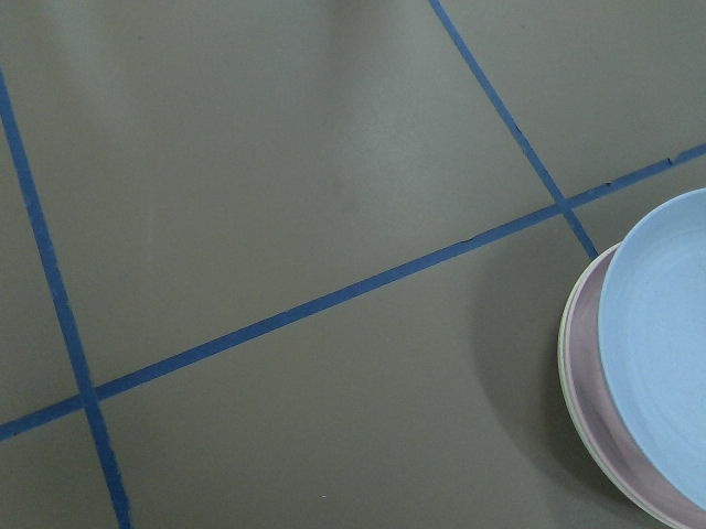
1. Which is at a greater distance from the camera, pixel x=580, y=163 or pixel x=178, y=218?
[A] pixel x=580, y=163
[B] pixel x=178, y=218
A
2. If you measured from the camera, would pixel x=75, y=24 or pixel x=614, y=489 be closer?
[A] pixel x=75, y=24
[B] pixel x=614, y=489
B
3. At what distance from the camera does pixel x=115, y=319 appear?
[A] 66.0in
[B] 24.1in
[C] 39.9in
[D] 14.5in
D
4. How far does the camera sit from pixel x=345, y=335?
[A] 9.7in
[B] 15.1in
B
